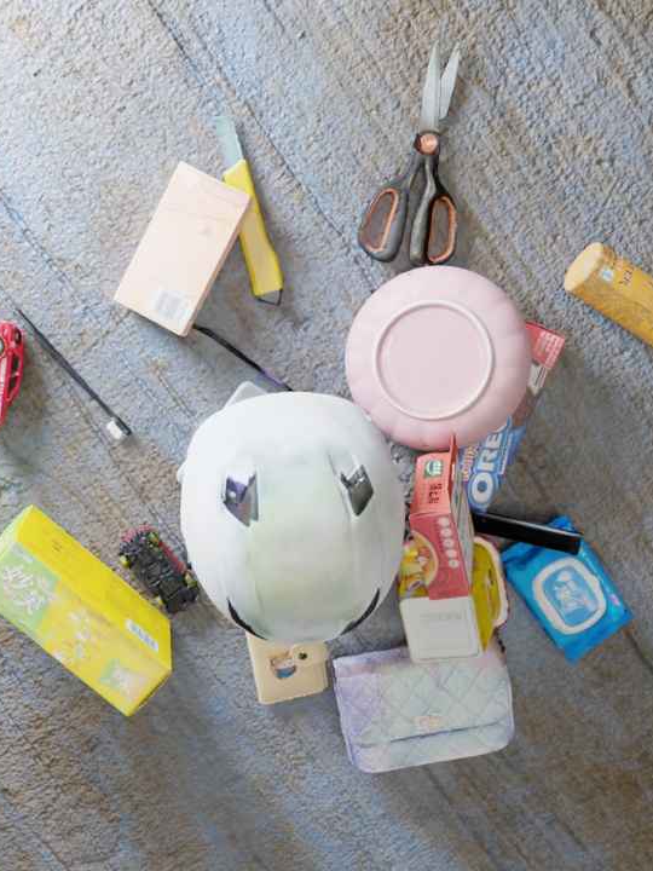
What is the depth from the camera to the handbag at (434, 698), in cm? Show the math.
Edges: (339, 717), (511, 689)
Real span across the view ≈ 19.4 cm
Span in pixels = √((511 − 339)² + (717 − 689)²) = 174 px
Focal length ≈ 1110 px
Distance = focal length × real span / span in pixels = 1110 × 19.4 / 174 = 123.8 cm
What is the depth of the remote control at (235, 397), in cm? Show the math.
Edges: (260, 386), (175, 475)
Real span across the view ≈ 13.3 cm
Span in pixels = √((260 − 175)² + (475 − 386)²) = 123 px
Distance = focal length × real span / span in pixels = 1110 × 13.3 / 123 = 120.0 cm
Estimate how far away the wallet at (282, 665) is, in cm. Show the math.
Edges: (252, 670), (327, 670)
Real span across the view ≈ 8.4 cm
Span in pixels = 327 − 252 = 75 px
Distance = focal length × real span / span in pixels = 1110 × 8.4 / 75 = 124.3 cm
